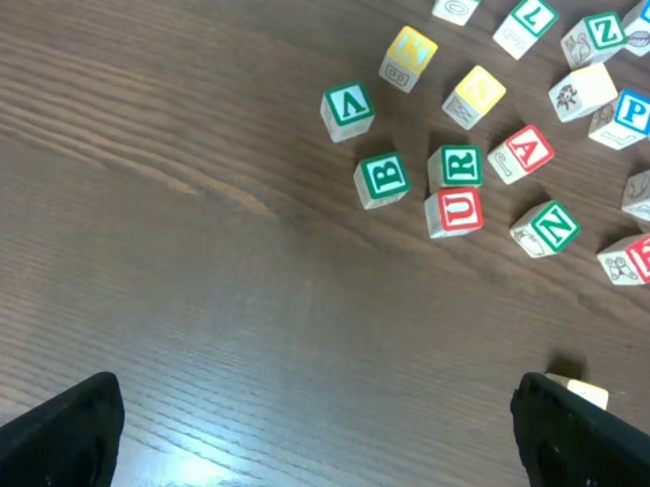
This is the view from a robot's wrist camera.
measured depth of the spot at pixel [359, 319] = 33cm
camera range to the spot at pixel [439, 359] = 33cm
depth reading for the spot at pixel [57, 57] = 33cm
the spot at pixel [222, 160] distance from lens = 33cm
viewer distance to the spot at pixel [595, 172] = 36cm
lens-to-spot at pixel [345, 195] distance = 34cm
